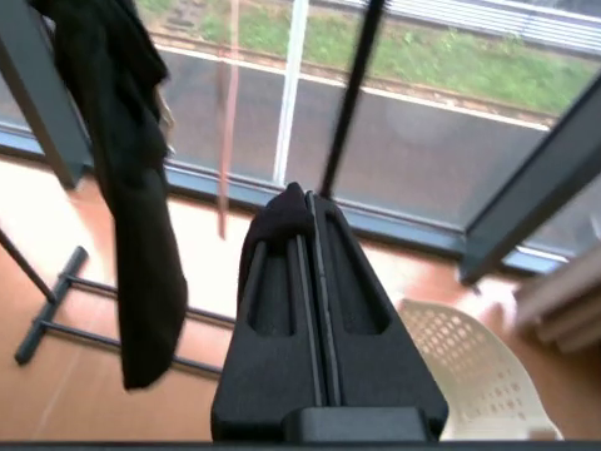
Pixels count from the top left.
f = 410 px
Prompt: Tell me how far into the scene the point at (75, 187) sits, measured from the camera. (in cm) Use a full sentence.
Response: The camera sees the point at (75, 187) at a depth of 158.7cm.

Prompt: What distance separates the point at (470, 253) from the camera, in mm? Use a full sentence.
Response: In camera coordinates, the point at (470, 253) has a depth of 1490mm.

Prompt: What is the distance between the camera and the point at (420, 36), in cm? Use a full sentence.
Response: The point at (420, 36) has a depth from the camera of 103.0cm.

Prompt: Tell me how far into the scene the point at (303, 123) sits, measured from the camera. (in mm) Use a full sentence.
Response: The point at (303, 123) is at a depth of 1324mm.

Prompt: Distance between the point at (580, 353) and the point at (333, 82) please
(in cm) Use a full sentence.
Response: The direct distance between the point at (580, 353) and the point at (333, 82) works out to 122.3cm.

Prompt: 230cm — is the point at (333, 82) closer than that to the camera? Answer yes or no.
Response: yes

